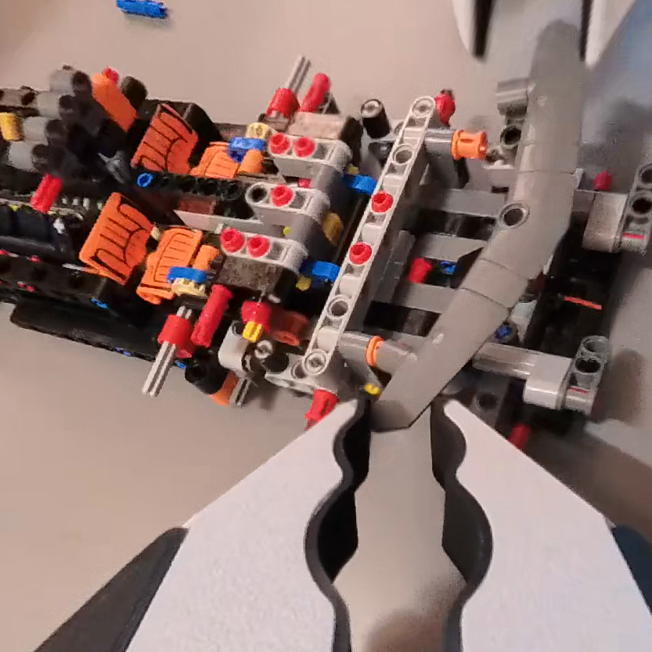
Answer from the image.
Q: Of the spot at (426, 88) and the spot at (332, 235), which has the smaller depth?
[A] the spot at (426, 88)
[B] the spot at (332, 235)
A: [B]
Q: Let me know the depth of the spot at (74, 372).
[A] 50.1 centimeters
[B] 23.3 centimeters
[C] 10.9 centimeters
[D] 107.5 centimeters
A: [B]
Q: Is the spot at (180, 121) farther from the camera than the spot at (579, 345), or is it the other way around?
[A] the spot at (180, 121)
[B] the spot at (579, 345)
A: [A]
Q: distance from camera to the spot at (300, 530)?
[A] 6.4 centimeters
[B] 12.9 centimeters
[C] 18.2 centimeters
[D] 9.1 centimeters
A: [D]
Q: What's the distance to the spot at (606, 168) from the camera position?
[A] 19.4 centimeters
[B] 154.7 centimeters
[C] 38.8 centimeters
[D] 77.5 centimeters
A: [A]
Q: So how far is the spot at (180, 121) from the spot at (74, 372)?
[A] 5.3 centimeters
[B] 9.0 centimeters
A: [B]
